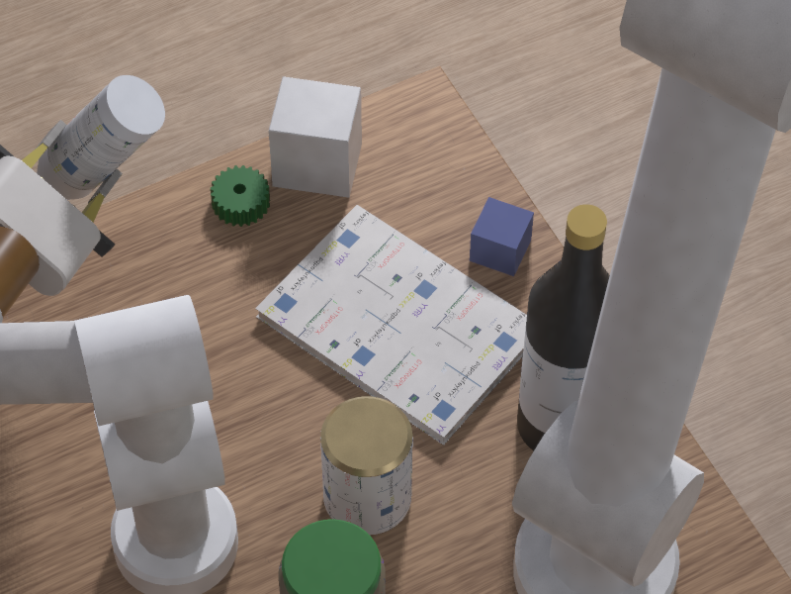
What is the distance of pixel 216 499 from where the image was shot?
185.0 centimetres

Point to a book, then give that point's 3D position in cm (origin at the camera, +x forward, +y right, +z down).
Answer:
(397, 323), at (196.9, 0.2, 2.3)

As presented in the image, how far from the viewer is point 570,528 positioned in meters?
1.706

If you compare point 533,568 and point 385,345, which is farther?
point 385,345

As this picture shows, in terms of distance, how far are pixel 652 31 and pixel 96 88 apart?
1816 mm

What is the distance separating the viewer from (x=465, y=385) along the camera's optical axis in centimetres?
193.5

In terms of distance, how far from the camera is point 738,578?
6.072 ft

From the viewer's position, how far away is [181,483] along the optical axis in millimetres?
1704

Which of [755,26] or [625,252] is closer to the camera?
[755,26]

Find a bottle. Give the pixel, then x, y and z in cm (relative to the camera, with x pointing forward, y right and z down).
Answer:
(102, 137), at (181.1, -23.7, -12.9)

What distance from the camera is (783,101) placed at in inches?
51.57

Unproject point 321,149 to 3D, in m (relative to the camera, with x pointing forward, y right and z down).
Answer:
(2.006, -0.066, -0.131)

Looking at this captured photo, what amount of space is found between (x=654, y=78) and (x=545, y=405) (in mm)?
1307

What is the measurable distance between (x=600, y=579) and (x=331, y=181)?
47.8 centimetres

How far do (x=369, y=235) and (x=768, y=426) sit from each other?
3.018 ft

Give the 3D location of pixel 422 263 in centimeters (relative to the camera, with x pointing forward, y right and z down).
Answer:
(200.4, 2.4, -3.0)

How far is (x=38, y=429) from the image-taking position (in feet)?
6.320

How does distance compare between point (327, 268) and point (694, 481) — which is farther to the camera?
point (327, 268)

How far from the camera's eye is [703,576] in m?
1.852
